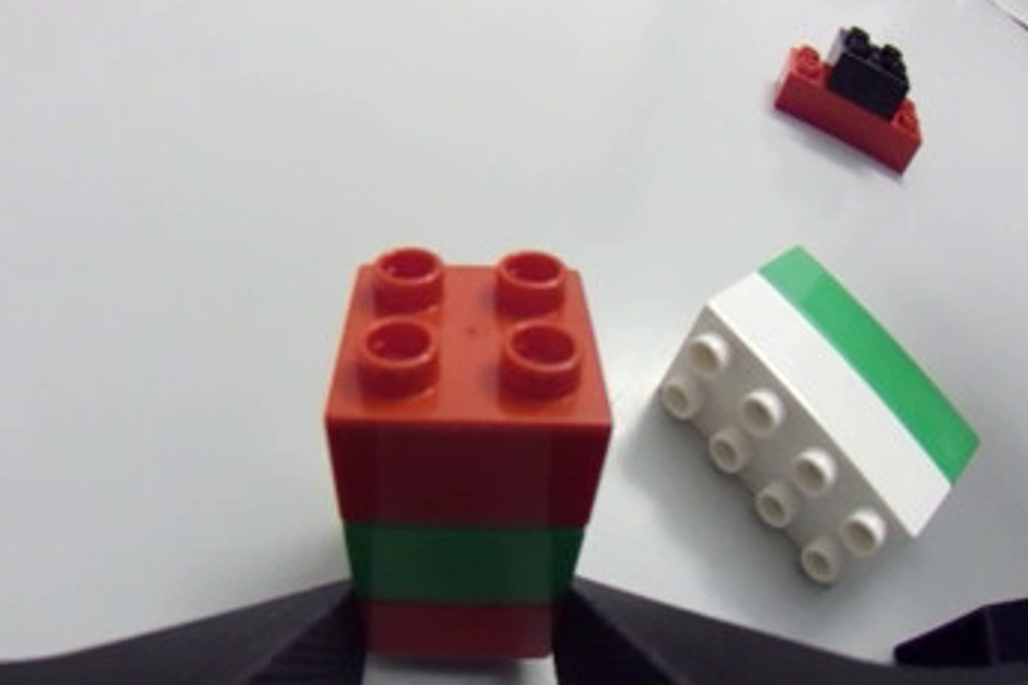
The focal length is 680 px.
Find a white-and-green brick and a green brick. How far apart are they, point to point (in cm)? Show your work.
White-and-green brick: pixel (806, 400), depth ~ 11.8 cm
Green brick: pixel (415, 564), depth ~ 9.2 cm
Offset in the image plane ~ 7.6 cm
Depth offset = 11.8 - 9.2 = 2.6 cm
Straight-line distance = sqrt(offset in the image plane**2 + depth offset**2) = sqrt(7.6**2 + 2.6**2) = 8.0 cm
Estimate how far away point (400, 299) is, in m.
0.086
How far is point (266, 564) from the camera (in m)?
0.125
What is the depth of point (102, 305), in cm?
15.4
